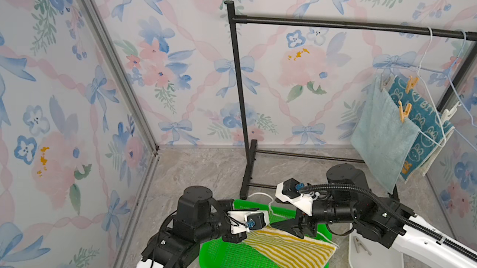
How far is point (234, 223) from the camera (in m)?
0.628
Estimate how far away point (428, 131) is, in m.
0.829
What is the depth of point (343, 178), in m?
0.517
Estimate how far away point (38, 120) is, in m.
0.633
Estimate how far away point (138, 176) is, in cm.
115.9
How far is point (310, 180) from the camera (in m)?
1.124
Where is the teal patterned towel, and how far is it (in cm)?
(412, 101), 85.3 cm
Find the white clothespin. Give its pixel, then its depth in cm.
(447, 113), 74.9 cm
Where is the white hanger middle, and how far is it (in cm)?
(433, 100), 70.2 cm
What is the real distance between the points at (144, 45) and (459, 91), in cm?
111.4
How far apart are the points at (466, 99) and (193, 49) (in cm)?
96.8
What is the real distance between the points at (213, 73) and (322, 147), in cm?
56.8
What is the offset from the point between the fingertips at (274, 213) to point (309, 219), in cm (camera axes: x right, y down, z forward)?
7.2, 0.2, -7.7
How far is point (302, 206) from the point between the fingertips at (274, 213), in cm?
11.2
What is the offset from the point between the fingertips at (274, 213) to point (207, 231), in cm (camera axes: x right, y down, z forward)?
-14.3, 2.6, -8.0
